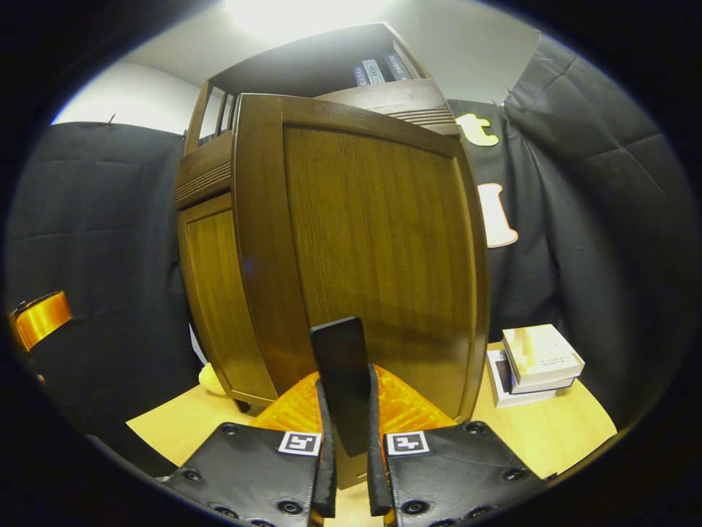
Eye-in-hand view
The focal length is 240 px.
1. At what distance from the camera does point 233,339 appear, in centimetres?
Point 233,339 lies at roughly 39.6 cm from the camera.
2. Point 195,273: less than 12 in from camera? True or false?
False.
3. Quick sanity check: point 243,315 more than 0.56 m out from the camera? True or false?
False.
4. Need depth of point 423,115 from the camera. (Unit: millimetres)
The depth of point 423,115 is 262 mm.
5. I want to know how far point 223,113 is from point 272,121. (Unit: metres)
Between point 223,113 and point 272,121, the distance is 0.664 m.
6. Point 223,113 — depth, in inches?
From where the picture was taken, point 223,113 is about 20.0 in away.
